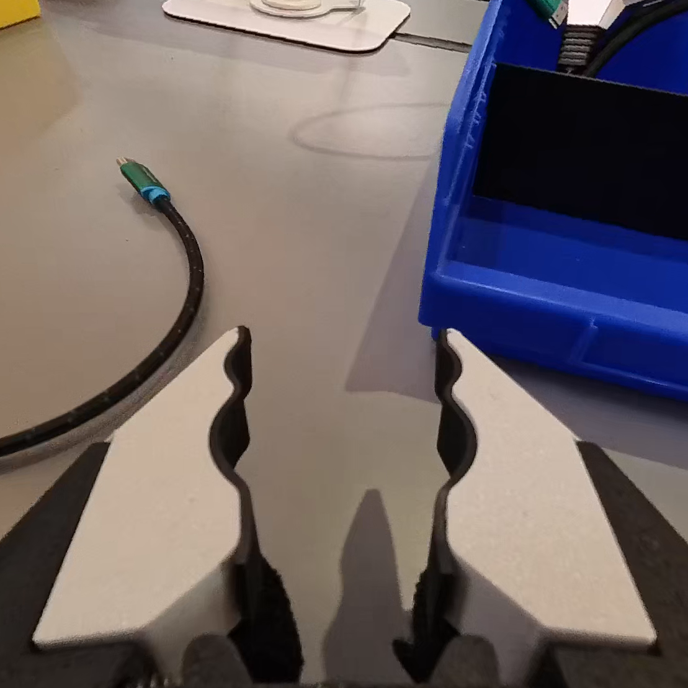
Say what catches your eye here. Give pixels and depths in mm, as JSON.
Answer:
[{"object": "table", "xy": [301, 187], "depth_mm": 327}]

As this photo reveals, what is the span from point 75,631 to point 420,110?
424 millimetres

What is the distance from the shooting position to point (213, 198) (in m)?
0.311

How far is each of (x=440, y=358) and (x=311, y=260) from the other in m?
0.164

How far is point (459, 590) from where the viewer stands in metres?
0.067

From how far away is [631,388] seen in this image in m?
0.224

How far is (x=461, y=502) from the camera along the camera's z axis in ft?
0.253

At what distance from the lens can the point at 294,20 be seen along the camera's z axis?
1.728 feet

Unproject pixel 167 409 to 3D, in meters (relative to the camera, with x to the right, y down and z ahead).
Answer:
(-0.035, 0.014, 0.100)

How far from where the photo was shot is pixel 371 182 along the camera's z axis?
1.100ft

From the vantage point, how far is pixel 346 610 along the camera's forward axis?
0.509 feet

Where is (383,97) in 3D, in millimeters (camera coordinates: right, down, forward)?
(33, -198, 426)

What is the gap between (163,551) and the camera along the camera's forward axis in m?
0.070
